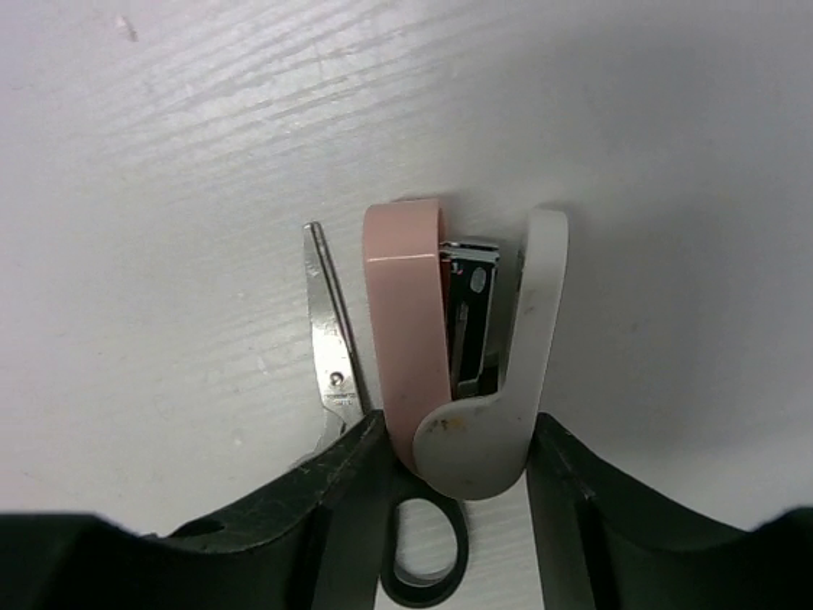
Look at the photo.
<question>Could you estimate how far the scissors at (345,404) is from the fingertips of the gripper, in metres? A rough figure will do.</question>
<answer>0.03 metres in a straight line.</answer>
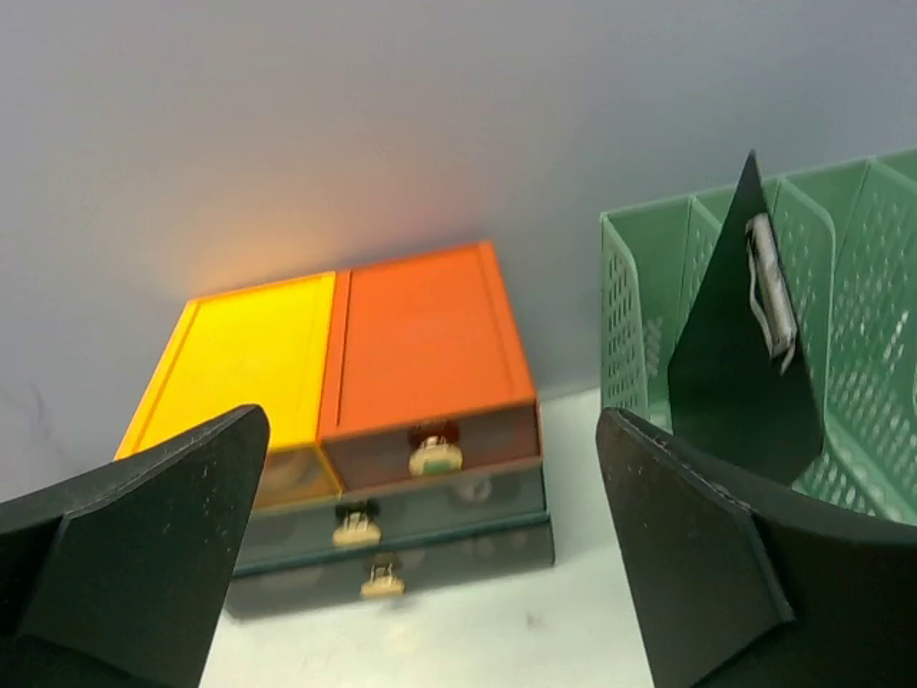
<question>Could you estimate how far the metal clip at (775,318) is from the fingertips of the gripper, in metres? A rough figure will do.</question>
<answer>0.26 metres in a straight line.</answer>
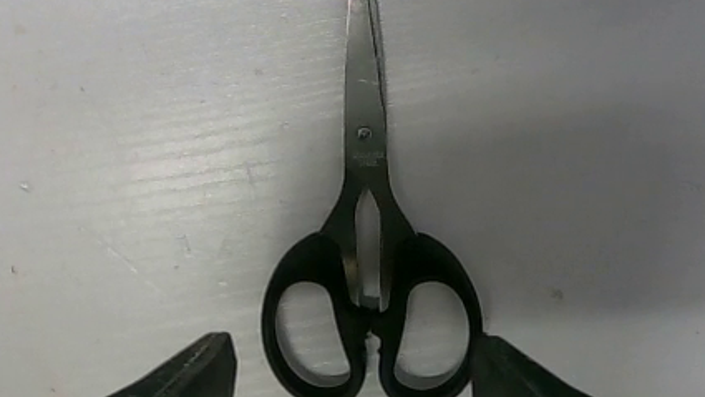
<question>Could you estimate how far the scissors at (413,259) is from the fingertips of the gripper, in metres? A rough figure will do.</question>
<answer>0.03 metres in a straight line.</answer>
